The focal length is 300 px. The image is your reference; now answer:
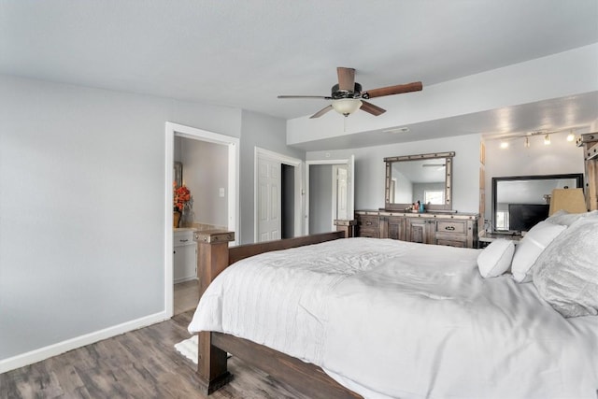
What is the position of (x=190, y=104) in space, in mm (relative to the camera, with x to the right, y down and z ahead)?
(-1269, -1111, 3445)

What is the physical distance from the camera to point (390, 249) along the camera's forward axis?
2.44m

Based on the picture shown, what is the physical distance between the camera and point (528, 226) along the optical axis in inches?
154

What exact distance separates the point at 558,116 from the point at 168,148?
163 inches

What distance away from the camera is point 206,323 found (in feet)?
5.83

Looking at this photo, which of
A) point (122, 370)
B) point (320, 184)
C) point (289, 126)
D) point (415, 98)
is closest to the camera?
point (122, 370)

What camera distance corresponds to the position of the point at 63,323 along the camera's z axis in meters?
2.59

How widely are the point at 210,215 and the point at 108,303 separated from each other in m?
1.99

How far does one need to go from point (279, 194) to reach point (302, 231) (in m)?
0.78

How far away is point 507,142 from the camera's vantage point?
4.24 m

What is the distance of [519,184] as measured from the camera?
4.09 m

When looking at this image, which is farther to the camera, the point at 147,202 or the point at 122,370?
the point at 147,202

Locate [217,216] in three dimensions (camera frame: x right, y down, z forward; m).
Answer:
(-1.25, 0.26, 4.53)

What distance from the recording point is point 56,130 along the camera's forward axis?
8.38 feet

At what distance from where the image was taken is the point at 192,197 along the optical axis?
4980mm

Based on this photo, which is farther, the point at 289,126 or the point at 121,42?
the point at 289,126

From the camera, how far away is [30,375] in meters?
2.23

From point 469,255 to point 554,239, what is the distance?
801 mm

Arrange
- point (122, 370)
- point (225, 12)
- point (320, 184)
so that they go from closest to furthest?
point (225, 12) → point (122, 370) → point (320, 184)

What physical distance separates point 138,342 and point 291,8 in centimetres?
297

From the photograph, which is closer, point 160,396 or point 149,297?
point 160,396

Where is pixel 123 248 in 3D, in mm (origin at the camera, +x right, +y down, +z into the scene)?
(-1749, 485, 2951)

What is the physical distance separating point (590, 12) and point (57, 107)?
4.04 m
